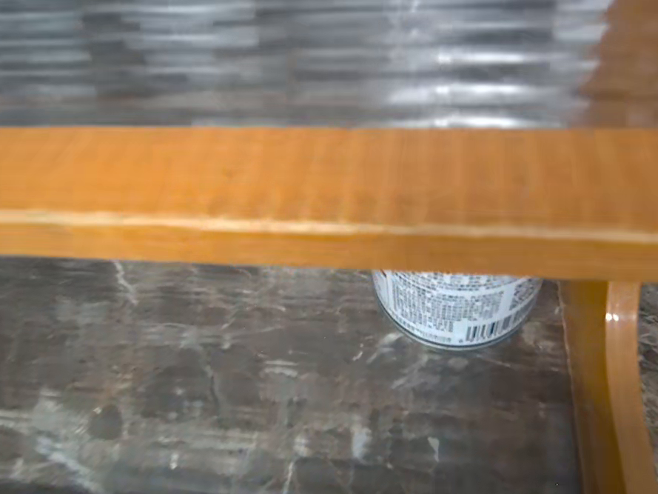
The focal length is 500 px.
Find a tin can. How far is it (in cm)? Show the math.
Position in the image: (454, 311)
Opposite edges: (382, 307), (528, 315)
Apparent size = sqrt((528 - 382)**2 + (315 - 307)**2) = 146 px
Actual size ~ 5.7 cm
Distance from the camera = focal length * actual size / apparent size = 500 * 5.7 / 146 = 19.5 cm
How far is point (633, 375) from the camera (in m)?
0.17
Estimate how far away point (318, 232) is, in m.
0.07
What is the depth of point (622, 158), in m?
0.07
